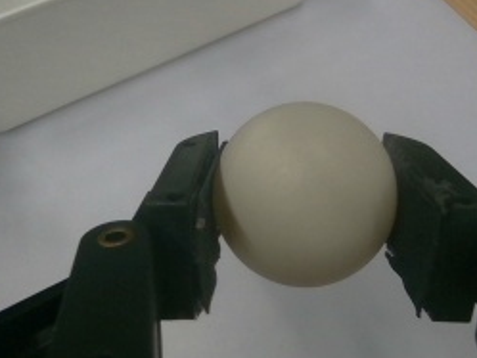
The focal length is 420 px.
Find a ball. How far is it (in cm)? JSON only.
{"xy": [303, 194], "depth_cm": 8.1}
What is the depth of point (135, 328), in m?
0.052
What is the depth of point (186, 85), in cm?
30.6
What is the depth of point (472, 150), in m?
0.301
